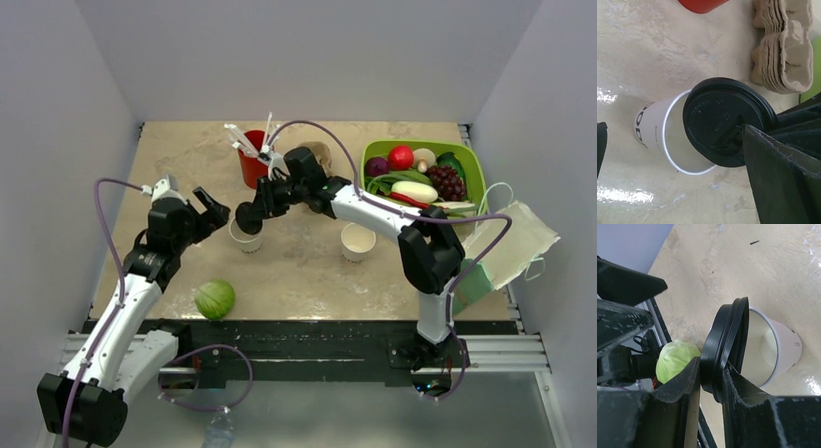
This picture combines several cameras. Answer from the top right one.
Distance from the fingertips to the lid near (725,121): 8 cm.
